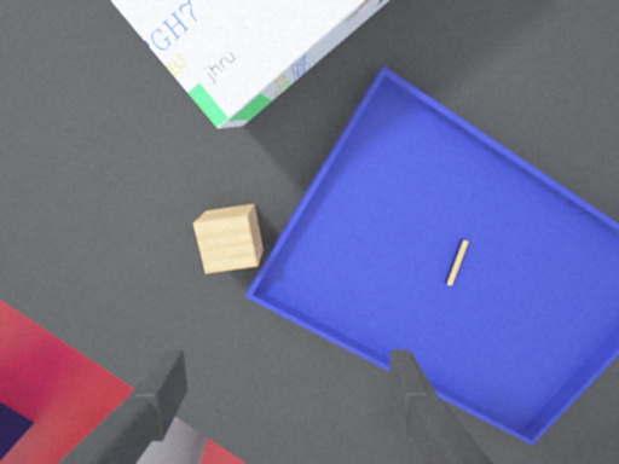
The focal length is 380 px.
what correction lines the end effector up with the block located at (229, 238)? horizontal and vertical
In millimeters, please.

left: 49, up: 7

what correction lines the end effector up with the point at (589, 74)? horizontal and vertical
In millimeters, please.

right: 199, up: 115

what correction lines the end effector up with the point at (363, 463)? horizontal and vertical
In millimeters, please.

right: 56, down: 229

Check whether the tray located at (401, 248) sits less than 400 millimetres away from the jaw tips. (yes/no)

Yes

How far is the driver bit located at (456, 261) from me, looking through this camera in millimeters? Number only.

289

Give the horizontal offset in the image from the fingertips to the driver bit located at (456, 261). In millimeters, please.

right: 118

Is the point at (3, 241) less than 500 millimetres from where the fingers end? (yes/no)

Yes

